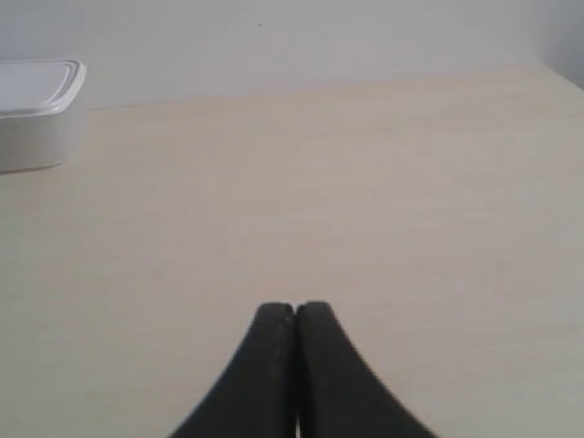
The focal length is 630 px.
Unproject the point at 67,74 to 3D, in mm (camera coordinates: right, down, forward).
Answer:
(-217, -139, 602)

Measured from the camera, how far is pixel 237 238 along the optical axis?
1.533ft

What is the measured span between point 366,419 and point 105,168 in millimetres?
523

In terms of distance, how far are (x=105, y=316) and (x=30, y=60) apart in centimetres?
35.5

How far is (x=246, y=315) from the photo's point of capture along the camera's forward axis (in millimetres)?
399

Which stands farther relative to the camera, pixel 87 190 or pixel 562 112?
pixel 562 112

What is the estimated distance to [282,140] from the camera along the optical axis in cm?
59.9

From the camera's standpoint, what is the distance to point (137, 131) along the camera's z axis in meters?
0.63

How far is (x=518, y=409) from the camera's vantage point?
1.104ft

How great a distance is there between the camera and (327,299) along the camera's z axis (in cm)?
41.0

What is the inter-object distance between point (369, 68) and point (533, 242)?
1.051ft

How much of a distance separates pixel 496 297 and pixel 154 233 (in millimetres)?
247

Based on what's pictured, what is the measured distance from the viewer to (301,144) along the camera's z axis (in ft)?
1.94

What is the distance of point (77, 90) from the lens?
57.1cm

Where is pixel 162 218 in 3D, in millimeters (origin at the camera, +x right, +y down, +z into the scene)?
(-102, -1, 494)

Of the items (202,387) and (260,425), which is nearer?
(260,425)

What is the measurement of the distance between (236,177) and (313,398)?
1.516 ft

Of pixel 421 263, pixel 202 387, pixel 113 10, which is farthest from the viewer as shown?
pixel 113 10

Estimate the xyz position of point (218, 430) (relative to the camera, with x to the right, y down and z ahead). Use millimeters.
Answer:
(-9, 25, 77)

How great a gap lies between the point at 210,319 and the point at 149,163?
0.22m

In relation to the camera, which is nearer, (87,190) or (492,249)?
(492,249)

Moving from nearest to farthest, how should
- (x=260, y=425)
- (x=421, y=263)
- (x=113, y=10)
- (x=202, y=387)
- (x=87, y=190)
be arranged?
(x=260, y=425) → (x=202, y=387) → (x=421, y=263) → (x=87, y=190) → (x=113, y=10)

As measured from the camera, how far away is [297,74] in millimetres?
692
